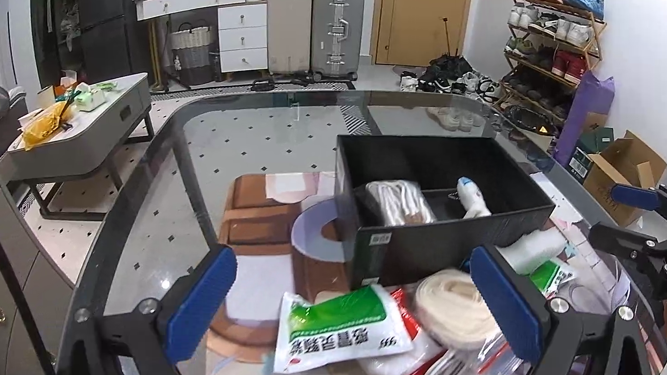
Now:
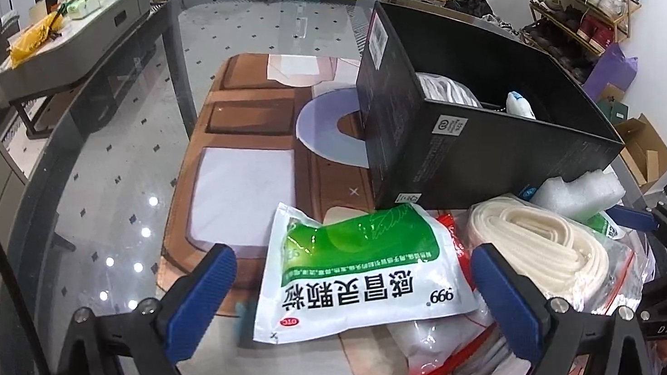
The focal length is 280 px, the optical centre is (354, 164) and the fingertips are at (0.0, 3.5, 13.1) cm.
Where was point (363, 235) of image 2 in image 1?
[337, 309]
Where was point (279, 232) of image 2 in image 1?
[286, 311]
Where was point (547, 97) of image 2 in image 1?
[493, 175]
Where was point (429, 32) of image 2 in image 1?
[382, 148]
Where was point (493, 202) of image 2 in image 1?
[435, 276]
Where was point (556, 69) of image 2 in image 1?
[495, 150]
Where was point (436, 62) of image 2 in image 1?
[393, 169]
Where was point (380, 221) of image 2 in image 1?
[348, 299]
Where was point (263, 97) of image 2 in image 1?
[264, 214]
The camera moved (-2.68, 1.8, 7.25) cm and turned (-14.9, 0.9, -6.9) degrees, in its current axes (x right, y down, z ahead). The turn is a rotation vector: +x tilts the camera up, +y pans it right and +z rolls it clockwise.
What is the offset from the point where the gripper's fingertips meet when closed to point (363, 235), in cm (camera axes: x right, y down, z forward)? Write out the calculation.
Same point in image 1: (337, 309)
Lens distortion: too large to triangulate
Depth ≈ 11.3 cm
Right of the camera = (x - centre x) · depth / focal length = (363 - 354) · 11.3 / 280 = 0.4 cm
Down from the camera = (y - centre y) · depth / focal length = (235 - 164) · 11.3 / 280 = 2.9 cm
From the fingertips = (right, down, depth) - fingertips = (0.4, 2.9, 11.3) - (0.0, 3.5, 13.1) = (0.4, -0.6, -1.8) cm
Is that point where the fingertips would close? yes
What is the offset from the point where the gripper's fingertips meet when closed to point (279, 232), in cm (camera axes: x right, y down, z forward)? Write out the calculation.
Same point in image 1: (286, 311)
Lens distortion: too large to triangulate
Depth ≈ 12.2 cm
Right of the camera ≈ -3.4 cm
Down from the camera ≈ 3.1 cm
From the fingertips = (right, down, depth) - fingertips = (-3.4, 3.1, 12.2) - (0.0, 3.5, 13.1) = (-3.4, -0.4, -0.9) cm
Is that point where the fingertips would close? maybe
